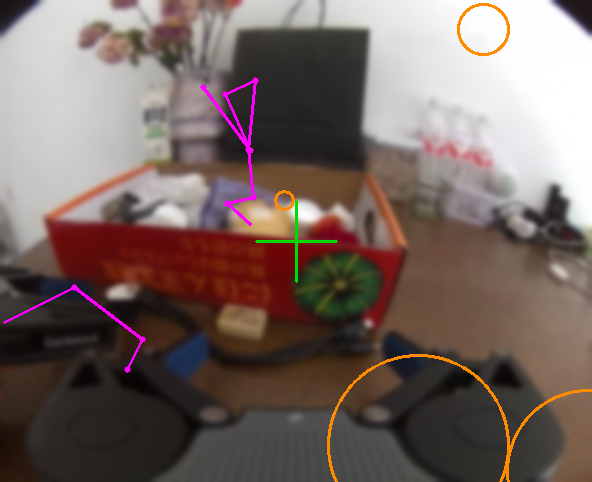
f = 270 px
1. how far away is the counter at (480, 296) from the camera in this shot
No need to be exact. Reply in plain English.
Looks like 25 cm.
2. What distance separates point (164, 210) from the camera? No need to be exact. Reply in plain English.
Roughly 25 cm.
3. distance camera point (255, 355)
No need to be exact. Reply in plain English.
Close to 17 cm.
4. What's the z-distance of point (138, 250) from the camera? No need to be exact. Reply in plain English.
Estimated at 18 cm.
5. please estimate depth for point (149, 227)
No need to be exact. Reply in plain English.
Roughly 17 cm from the viewpoint.
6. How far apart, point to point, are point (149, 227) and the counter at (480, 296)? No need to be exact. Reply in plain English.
Around 32 cm.
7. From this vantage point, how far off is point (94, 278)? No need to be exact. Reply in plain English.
21 cm or so.
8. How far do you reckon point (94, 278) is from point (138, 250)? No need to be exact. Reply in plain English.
About 8 cm, straight-line.
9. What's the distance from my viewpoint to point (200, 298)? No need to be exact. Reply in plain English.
Its depth is about 20 cm.
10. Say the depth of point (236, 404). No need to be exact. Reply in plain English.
Depth: 14 cm.
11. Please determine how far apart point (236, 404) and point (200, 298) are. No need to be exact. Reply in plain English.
Somewhere around 9 cm.
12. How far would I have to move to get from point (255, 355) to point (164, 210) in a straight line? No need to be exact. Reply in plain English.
Around 18 cm, point to point.
